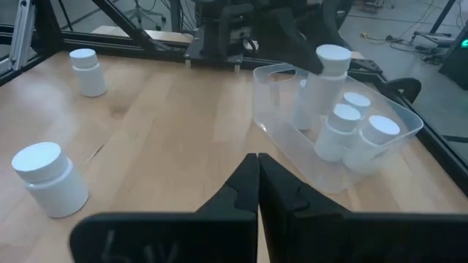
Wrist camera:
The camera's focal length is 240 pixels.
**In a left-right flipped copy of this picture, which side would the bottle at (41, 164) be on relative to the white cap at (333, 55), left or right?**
right

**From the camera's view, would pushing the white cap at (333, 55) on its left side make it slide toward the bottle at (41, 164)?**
no

